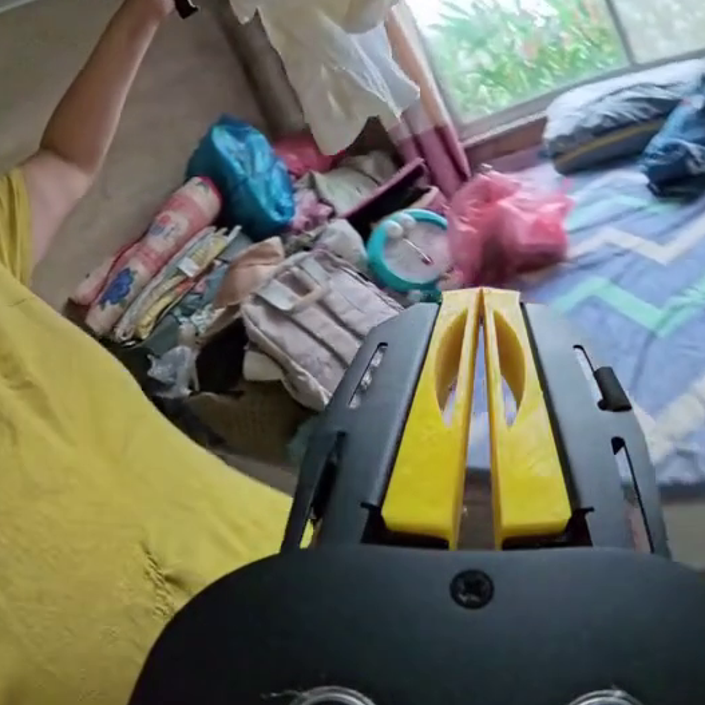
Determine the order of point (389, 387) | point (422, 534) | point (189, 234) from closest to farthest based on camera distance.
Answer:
point (422, 534), point (389, 387), point (189, 234)

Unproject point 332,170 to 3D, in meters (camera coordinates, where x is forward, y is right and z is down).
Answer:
(2.001, -0.157, -1.011)

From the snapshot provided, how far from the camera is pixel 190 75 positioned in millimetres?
1853

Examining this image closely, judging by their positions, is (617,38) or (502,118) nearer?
(617,38)

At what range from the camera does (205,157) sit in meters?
1.441

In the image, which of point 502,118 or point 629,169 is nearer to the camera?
point 629,169

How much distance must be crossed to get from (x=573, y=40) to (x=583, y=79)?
0.228m

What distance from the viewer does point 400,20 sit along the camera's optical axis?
1.520 metres

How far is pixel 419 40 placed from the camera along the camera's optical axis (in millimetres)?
1715

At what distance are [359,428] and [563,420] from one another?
0.043m

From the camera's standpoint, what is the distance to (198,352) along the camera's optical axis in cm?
95.4

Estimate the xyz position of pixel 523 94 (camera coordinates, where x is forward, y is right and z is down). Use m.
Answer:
(1.644, 0.895, -1.470)

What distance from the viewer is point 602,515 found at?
0.053 metres

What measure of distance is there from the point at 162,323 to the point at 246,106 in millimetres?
1675

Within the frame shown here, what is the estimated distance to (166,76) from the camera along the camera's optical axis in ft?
5.776

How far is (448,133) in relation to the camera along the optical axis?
68.05 inches

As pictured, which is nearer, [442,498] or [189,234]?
[442,498]

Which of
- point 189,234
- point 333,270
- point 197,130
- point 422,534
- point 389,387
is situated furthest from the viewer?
point 197,130

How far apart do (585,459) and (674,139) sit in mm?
1111

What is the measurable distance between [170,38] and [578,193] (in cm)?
249.0

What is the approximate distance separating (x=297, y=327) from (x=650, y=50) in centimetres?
212.7

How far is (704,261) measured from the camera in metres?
0.480

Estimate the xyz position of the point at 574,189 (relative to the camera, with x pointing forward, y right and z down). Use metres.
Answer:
(1.051, 0.745, -0.562)
